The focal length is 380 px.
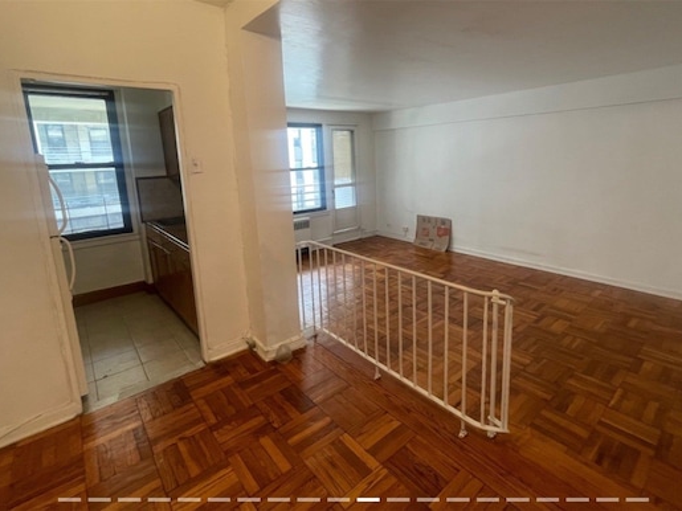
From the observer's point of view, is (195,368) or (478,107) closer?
(195,368)

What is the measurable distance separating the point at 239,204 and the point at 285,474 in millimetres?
1704

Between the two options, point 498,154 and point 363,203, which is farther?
point 363,203

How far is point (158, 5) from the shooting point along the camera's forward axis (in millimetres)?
2160

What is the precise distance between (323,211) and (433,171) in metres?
1.92

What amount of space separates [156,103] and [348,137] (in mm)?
3532

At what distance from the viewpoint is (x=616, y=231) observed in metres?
3.98

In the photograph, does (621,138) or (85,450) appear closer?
(85,450)

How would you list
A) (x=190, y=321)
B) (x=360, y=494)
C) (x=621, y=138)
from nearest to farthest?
(x=360, y=494)
(x=190, y=321)
(x=621, y=138)

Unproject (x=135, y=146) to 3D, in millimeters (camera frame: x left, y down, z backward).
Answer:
(2121, -1134, -3982)

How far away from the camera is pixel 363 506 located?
157cm

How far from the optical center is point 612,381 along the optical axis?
2.34 m

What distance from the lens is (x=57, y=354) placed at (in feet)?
7.08

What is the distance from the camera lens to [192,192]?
2.47 meters

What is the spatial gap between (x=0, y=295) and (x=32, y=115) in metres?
2.51

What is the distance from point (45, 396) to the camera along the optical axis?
215 cm

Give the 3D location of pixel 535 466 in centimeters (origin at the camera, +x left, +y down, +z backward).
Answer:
(-91, 99, -173)

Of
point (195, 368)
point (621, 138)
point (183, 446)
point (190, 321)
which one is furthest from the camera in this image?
point (621, 138)

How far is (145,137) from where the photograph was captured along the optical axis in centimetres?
393

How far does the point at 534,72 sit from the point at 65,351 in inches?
170

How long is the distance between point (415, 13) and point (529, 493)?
2.48m

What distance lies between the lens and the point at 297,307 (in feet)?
9.36

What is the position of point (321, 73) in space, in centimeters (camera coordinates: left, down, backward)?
(18, -168, -348)
